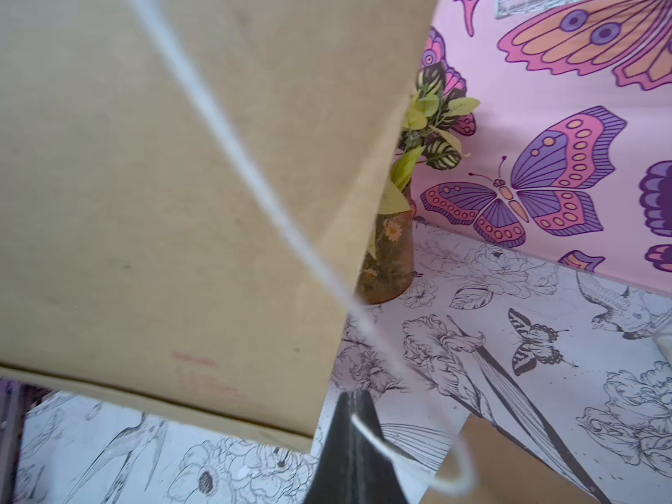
Q1. What's the camera's distance to the spot at <536, 240>? A rough figure will do.
A1. I'd say 46 cm.

Q2. Let me know the depth of the spot at <565, 248>. A rough figure will do.
A2. Around 43 cm.

Q3. Work out which of the spot at <654, 381> and the spot at <465, 85> is closer to the camera.
A3. The spot at <654, 381> is closest.

Q4. So how far away from us is the spot at <379, 272> in this picture? A rough figure will do.
A4. About 42 cm from the camera.

